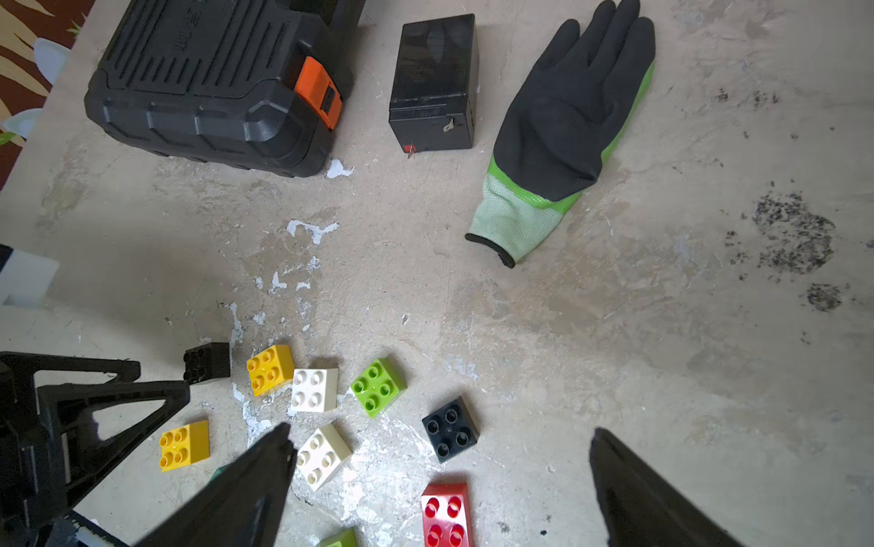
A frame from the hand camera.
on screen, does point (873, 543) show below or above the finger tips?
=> below
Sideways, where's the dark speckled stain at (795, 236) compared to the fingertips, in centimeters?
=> right by 25.9 cm
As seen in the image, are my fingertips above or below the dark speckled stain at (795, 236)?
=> below
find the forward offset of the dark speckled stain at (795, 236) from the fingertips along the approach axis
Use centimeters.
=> 14.9 cm
